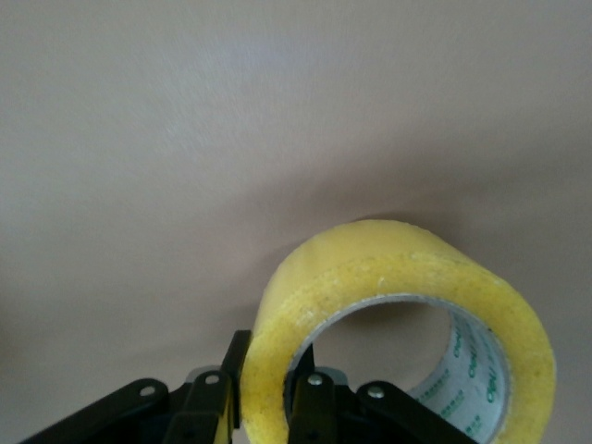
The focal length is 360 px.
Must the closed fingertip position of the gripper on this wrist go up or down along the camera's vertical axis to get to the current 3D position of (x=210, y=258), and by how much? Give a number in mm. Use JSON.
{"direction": "up", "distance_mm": 40}

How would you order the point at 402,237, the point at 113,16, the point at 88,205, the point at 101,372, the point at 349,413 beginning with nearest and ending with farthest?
the point at 349,413 → the point at 402,237 → the point at 113,16 → the point at 88,205 → the point at 101,372

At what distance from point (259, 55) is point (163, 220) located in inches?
3.86

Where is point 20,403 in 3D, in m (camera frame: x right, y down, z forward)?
(-0.180, 0.117, 0.231)

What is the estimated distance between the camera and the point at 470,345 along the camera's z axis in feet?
0.545

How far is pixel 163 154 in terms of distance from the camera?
0.604 ft

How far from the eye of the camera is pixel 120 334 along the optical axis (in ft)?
0.699

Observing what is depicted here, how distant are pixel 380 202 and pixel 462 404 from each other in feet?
0.326

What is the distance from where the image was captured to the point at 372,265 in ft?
0.408

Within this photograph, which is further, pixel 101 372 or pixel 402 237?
pixel 101 372

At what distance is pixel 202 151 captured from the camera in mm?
182

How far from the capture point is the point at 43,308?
0.211m

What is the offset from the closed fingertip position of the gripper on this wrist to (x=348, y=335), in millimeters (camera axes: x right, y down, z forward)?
(39, 4, 39)

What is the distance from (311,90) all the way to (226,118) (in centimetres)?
4.4

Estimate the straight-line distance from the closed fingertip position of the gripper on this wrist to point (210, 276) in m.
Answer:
0.061

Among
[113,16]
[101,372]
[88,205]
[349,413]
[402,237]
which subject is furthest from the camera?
[101,372]

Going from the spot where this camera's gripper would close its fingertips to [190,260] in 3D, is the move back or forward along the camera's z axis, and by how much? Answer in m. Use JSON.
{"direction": "forward", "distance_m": 0.034}

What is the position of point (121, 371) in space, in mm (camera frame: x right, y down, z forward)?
(-110, 92, 220)

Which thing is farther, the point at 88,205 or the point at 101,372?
the point at 101,372

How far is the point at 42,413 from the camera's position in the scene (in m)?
0.232

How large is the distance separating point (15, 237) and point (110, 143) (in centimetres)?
8.2

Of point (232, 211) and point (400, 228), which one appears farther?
point (232, 211)

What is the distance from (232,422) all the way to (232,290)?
0.276 feet

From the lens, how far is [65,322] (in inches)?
8.39

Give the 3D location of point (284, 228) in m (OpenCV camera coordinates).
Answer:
(-0.007, 0.002, 0.190)

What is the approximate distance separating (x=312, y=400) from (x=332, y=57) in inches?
5.72

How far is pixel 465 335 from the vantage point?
0.562 ft
